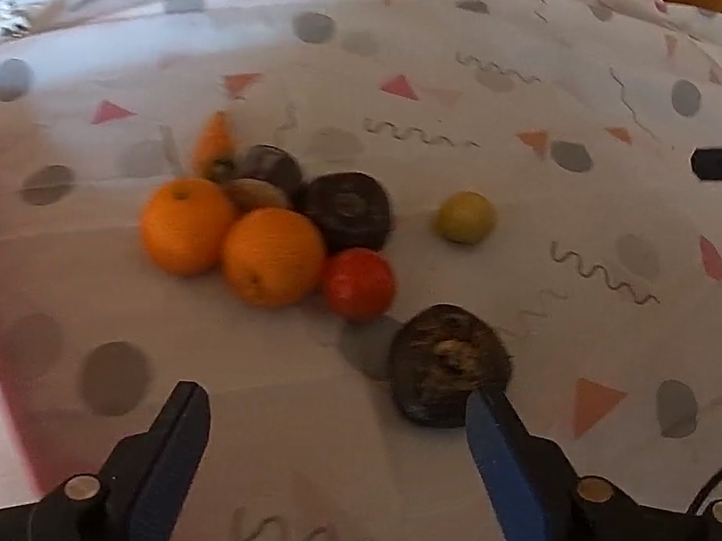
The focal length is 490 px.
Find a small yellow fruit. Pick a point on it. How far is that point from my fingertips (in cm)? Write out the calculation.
Where the fingertips would meet: at (335, 388), depth: about 13.1 cm
Small yellow fruit: at (466, 217), depth: about 22.0 cm
Forward = object depth - fingertip depth = 22.0 - 13.1 = 8.9 cm
Right of the fingertips: about 6.0 cm
Down from the fingertips: about -5.5 cm
Straight-line distance = sqrt(forward^2 + right^2 + down^2) = sqrt(8.9^2 + 6.0^2 + (-5.5)^2) = 12.1 cm
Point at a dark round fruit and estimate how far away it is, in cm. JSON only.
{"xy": [444, 354], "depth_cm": 16.8}
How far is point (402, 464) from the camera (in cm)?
16.4
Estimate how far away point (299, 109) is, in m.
0.284
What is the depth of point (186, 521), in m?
0.143
